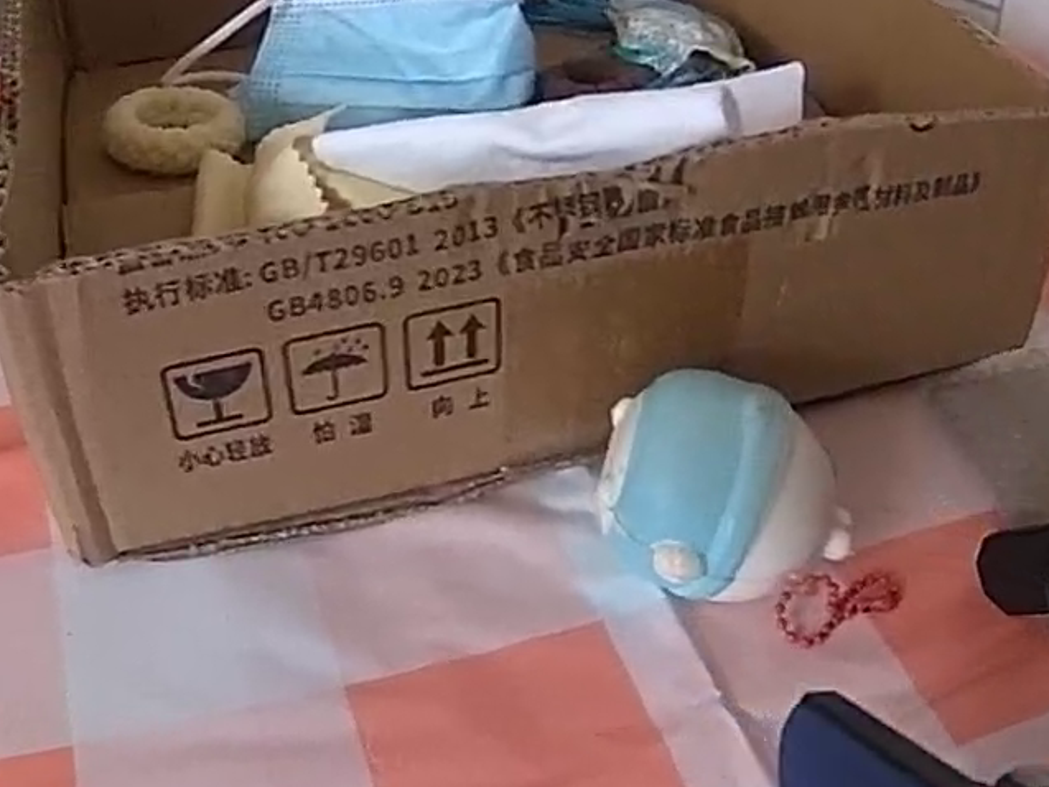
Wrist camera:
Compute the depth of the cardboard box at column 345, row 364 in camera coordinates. 24.6 cm
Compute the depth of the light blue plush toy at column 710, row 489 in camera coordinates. 22.7 cm
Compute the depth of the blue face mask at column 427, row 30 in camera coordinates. 36.0 cm
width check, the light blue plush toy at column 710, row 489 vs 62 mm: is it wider no
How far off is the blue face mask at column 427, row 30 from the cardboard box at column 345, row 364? 15.7 cm
